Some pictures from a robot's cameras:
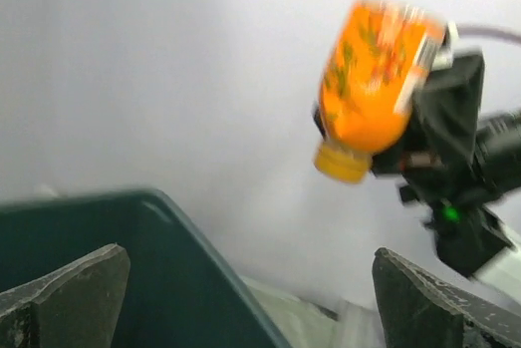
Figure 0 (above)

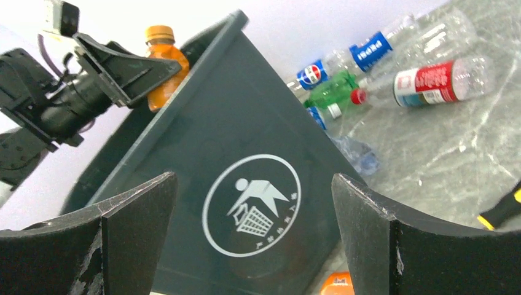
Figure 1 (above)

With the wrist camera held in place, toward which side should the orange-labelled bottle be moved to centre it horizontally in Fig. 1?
left
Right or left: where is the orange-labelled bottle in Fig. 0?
right
